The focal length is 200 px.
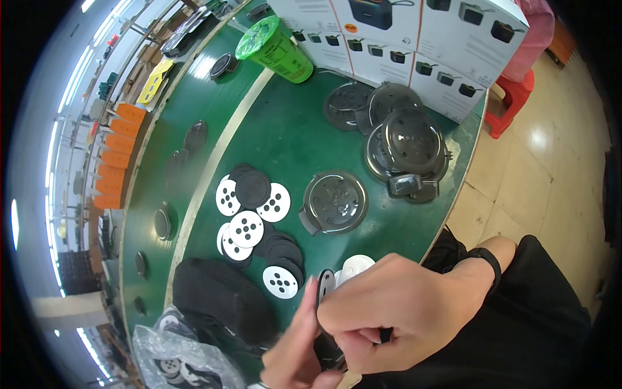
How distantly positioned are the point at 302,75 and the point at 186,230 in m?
0.403

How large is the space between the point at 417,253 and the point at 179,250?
0.496 m

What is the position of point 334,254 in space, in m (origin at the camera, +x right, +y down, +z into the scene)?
(0.024, 0.079, 0.283)

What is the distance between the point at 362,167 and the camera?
286 millimetres

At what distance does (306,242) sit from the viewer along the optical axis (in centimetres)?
29.7

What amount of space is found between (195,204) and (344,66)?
40.2 cm

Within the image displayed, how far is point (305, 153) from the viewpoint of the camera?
12.29 inches

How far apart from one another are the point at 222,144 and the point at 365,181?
286mm

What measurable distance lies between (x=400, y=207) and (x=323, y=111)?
0.193 metres

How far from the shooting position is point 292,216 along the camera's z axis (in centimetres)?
30.8

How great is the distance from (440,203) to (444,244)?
0.601ft

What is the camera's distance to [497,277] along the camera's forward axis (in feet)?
0.428

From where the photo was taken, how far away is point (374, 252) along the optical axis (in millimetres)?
271

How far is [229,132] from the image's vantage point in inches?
14.06

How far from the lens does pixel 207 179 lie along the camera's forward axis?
366 millimetres

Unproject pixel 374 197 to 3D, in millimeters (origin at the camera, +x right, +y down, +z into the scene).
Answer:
(80, -5, 276)

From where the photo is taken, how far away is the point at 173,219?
397 millimetres

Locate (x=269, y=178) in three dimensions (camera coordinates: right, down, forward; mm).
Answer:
(-81, -36, 322)
